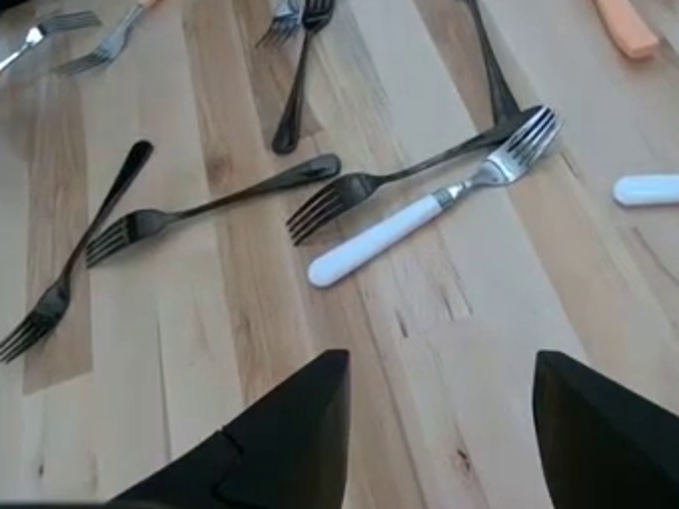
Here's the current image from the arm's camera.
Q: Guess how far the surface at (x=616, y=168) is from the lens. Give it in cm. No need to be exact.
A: about 36 cm
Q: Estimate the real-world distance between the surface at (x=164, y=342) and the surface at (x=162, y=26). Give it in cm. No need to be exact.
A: about 29 cm
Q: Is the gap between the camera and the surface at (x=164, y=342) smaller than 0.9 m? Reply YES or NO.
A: YES
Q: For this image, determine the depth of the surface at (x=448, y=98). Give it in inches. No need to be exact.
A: about 16 in
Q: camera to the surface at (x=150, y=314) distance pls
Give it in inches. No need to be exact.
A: about 16 in
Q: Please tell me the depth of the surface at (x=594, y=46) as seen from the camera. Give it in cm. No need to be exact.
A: about 41 cm
